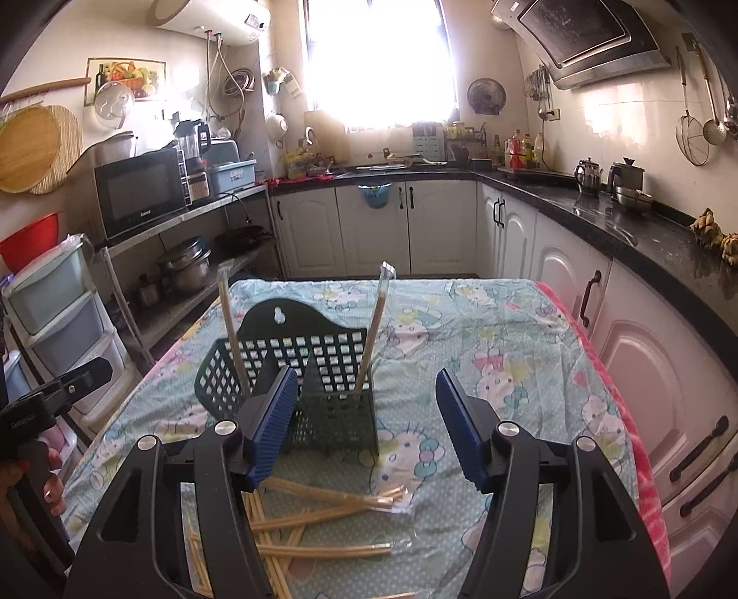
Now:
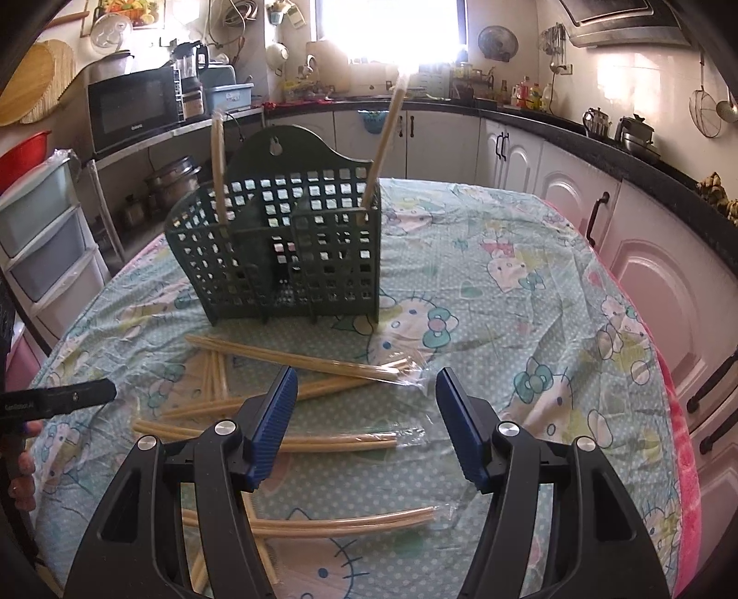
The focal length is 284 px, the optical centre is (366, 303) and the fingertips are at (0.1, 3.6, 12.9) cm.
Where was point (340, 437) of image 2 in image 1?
[350, 548]
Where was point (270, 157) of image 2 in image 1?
[276, 324]
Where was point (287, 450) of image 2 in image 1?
[311, 557]
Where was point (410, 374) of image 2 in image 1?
[402, 501]
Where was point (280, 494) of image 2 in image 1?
[309, 583]
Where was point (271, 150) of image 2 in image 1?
[276, 319]
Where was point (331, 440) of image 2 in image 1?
[343, 550]
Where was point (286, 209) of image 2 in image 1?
[295, 364]
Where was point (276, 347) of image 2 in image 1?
[298, 479]
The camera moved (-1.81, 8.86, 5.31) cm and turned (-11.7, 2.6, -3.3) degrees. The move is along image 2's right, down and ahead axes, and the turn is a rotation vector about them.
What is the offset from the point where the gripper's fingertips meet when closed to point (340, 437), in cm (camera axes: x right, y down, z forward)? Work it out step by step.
In image 1: (350, 548)
Lens distortion: too large to triangulate
Depth by eye ≈ 16.4 cm
Right of the camera ≈ -1.7 cm
Down from the camera ≈ 8.5 cm
Offset = (right, down, depth) − fingertips = (-1.7, 8.5, 16.4) − (0.1, 3.6, 12.9) = (-1.8, 4.9, 3.5) cm
Between the fingers? no
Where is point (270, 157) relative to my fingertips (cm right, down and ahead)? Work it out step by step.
In image 1: (276, 324)
Lens distortion: too large to triangulate
Depth by eye ≈ 21.6 cm
Right of the camera ≈ -8.4 cm
Down from the camera ≈ -12.8 cm
Offset = (right, down, depth) − fingertips = (-8.4, -12.8, 21.6) − (0.1, 3.6, 12.9) = (-8.5, -16.4, 8.7) cm
Between the fingers? no
